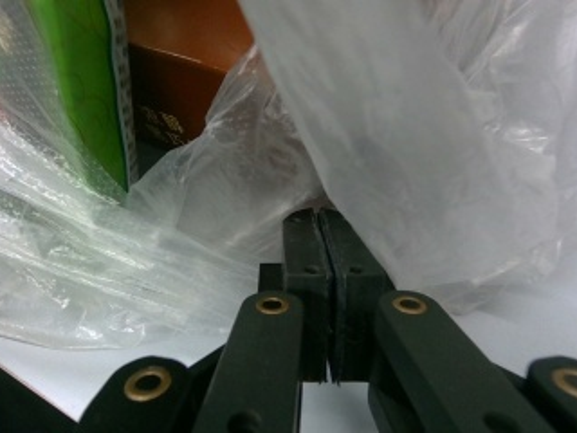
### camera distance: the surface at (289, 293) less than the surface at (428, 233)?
yes

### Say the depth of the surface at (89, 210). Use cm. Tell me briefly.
Approximately 13.7 cm.

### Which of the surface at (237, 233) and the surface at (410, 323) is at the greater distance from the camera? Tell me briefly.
The surface at (237, 233) sits farther back.

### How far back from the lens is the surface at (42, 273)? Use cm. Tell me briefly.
About 14.4 cm from the camera.

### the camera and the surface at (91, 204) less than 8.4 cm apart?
no

